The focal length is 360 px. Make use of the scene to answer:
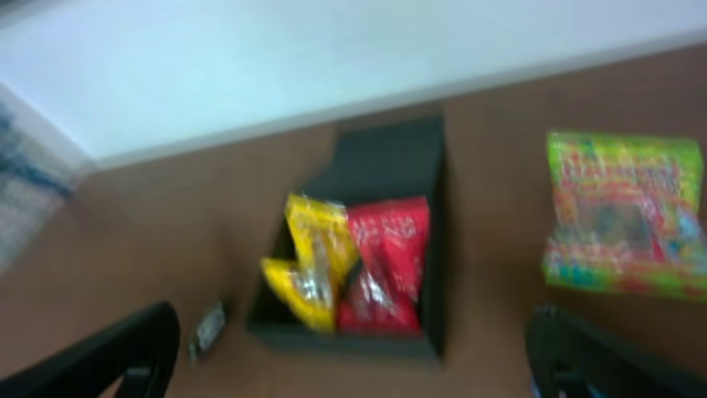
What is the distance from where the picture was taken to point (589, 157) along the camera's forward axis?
413mm

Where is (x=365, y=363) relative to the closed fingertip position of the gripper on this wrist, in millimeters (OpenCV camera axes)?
(16, 144, 290)

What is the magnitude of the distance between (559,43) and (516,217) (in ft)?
1.020

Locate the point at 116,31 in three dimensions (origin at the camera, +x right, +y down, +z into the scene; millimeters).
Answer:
(-432, -307, 656)

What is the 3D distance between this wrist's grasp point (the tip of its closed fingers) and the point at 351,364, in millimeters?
329

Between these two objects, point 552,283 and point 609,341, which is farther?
point 552,283

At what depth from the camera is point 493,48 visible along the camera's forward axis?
22.35 inches

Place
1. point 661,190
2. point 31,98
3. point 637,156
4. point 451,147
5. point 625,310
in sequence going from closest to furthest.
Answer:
point 625,310
point 661,190
point 637,156
point 451,147
point 31,98

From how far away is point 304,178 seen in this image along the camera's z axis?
2.007 feet

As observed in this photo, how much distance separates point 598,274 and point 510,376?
0.425 feet

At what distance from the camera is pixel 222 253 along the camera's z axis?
570 millimetres

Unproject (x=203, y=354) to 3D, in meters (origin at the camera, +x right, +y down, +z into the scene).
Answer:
(-0.190, 0.204, 0.462)

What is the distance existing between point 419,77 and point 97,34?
604 millimetres

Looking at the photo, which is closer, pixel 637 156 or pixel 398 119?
pixel 637 156

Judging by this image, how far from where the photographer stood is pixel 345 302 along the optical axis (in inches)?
16.20

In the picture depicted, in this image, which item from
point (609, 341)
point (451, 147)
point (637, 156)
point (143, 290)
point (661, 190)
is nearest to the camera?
point (609, 341)

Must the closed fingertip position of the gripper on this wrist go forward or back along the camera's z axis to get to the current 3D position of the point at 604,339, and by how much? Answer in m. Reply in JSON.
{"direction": "back", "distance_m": 0.026}

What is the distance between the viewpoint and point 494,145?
1.680 feet

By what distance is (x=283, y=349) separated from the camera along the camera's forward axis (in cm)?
42.5

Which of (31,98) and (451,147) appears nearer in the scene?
(451,147)

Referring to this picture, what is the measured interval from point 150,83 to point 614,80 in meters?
0.825

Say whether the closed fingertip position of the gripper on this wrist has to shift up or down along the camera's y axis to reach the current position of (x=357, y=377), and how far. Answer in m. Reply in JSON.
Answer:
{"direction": "down", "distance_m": 0.156}

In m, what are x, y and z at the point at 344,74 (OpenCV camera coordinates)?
(-0.011, -0.222, 0.649)

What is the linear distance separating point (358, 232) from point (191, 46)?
488 mm

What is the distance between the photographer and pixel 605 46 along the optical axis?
53.7cm

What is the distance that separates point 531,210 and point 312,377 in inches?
12.58

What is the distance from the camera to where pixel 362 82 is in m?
0.655
